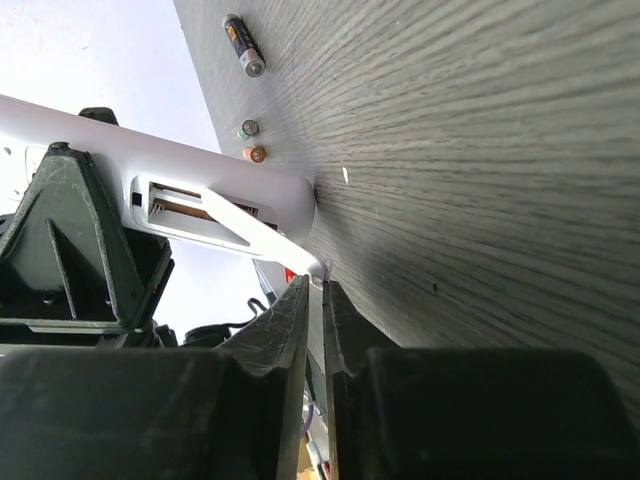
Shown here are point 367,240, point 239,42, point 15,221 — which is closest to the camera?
point 367,240

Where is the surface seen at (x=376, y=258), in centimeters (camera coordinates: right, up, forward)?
(1.8, -0.6, 13.0)

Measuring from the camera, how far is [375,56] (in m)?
0.088

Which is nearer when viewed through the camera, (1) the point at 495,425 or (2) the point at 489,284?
(1) the point at 495,425

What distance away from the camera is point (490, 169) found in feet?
0.213

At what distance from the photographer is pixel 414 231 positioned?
9.8 cm

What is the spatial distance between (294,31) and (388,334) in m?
0.112

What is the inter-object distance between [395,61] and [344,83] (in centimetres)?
3.0

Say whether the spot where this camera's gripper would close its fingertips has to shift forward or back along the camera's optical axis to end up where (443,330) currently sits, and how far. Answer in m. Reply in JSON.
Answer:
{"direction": "back", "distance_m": 0.049}

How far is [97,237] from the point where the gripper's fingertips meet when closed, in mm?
89

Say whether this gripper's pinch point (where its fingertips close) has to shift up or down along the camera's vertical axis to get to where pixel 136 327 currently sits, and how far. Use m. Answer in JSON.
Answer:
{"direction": "down", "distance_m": 0.023}

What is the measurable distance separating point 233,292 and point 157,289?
60.5cm

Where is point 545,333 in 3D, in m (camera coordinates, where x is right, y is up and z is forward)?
(0.037, -0.016, 0.065)

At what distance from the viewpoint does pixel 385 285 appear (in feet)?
0.425

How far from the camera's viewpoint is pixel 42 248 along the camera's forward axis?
0.539 feet

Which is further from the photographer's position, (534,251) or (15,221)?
(15,221)

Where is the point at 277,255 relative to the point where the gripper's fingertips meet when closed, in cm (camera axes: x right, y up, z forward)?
(-1.4, 1.2, 0.2)

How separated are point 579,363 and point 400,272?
8.0cm

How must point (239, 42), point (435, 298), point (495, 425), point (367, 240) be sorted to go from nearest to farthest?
point (495, 425) → point (435, 298) → point (367, 240) → point (239, 42)

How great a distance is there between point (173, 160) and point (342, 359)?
11.2cm

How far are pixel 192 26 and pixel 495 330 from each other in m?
0.511

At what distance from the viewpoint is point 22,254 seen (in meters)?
0.167

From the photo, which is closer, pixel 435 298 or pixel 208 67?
pixel 435 298

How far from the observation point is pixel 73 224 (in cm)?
15.6

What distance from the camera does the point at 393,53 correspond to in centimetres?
8.1

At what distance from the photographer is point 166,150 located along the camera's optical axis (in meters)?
0.153

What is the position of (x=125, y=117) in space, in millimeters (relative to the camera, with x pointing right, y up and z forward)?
(-334, 208, 661)
